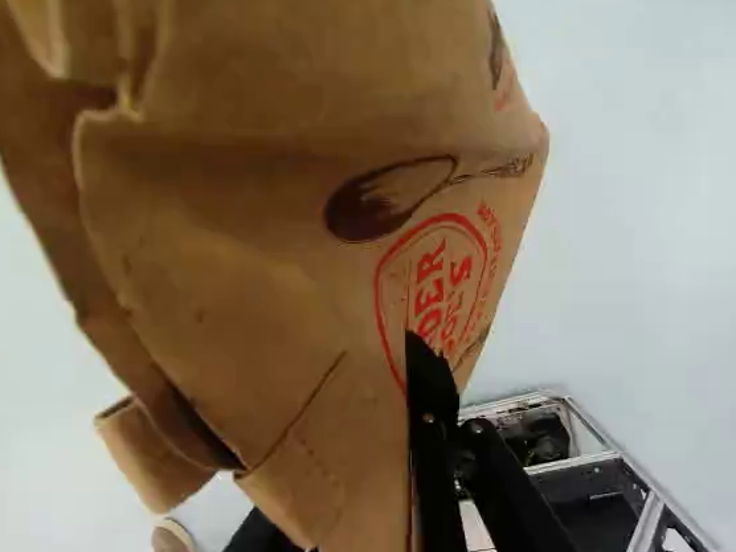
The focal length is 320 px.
estimated 3D distance, the point at (530, 414) to the point at (546, 97) - 76 centimetres.
the point at (597, 93) depth - 73 centimetres.
the point at (583, 302) z-depth - 74 centimetres.
